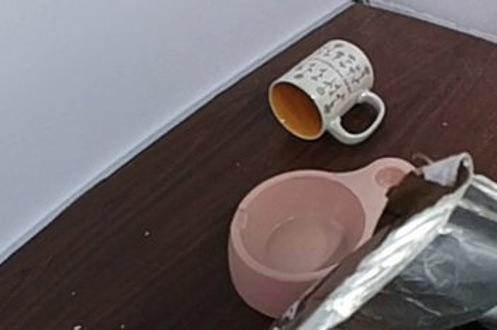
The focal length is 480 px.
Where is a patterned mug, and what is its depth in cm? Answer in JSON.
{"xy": [314, 95], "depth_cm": 52.9}
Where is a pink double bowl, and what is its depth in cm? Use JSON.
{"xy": [304, 219], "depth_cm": 50.9}
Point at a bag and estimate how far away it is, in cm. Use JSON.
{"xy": [463, 253], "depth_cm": 17.6}
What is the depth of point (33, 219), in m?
0.621
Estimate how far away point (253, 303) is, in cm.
45.5
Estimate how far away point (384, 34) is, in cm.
73.2
